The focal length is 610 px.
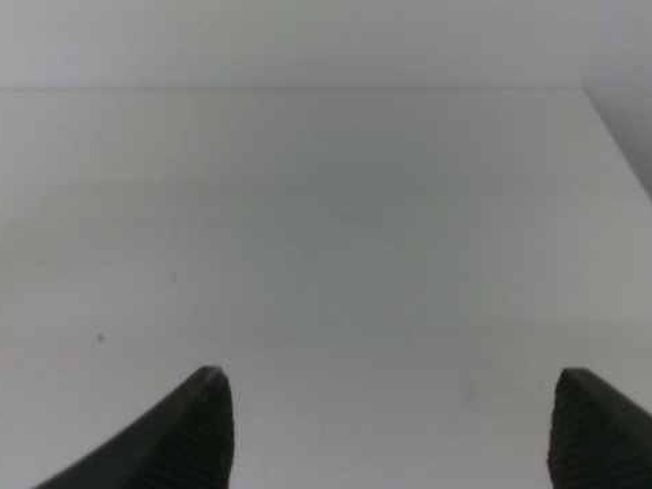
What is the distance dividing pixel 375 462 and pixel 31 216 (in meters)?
0.321

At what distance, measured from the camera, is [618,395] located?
0.101 m

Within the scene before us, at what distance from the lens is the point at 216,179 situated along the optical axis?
50.1cm

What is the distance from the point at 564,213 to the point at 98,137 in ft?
1.311

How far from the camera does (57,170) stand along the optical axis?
1.699ft

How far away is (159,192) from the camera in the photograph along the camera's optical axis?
0.489 metres

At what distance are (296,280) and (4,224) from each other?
0.224 metres

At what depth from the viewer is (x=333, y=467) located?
297 millimetres

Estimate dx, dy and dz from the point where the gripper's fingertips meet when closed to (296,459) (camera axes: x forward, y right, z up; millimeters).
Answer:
(184, -28, -74)

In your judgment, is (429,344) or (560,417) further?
(429,344)

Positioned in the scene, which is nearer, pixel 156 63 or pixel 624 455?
pixel 624 455

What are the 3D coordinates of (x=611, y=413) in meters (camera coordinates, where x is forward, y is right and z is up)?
(0.094, 0.044, -0.026)

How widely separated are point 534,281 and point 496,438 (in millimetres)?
122

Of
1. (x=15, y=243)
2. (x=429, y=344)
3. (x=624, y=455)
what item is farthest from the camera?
(x=15, y=243)

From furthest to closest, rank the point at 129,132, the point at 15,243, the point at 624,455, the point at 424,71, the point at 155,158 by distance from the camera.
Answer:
the point at 424,71 → the point at 129,132 → the point at 155,158 → the point at 15,243 → the point at 624,455

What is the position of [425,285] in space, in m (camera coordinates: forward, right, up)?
(0.391, 0.064, -0.027)

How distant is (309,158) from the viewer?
0.523 meters

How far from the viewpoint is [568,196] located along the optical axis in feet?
1.516

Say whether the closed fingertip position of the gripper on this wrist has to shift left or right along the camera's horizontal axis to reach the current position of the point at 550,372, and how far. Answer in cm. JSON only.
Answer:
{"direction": "right", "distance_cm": 10.9}

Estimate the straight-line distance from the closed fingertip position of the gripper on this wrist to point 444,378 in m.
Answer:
0.225

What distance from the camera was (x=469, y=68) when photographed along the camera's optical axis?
607 mm

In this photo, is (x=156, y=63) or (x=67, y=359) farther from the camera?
(x=156, y=63)

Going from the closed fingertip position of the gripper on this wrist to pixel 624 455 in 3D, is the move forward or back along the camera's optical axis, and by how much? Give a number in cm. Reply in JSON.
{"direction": "back", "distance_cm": 3.0}

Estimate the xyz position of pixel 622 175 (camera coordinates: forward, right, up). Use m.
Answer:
(0.482, 0.238, 0.055)

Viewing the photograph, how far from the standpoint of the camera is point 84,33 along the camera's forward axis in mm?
622

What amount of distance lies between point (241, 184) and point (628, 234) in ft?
0.957

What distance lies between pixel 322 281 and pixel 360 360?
70mm
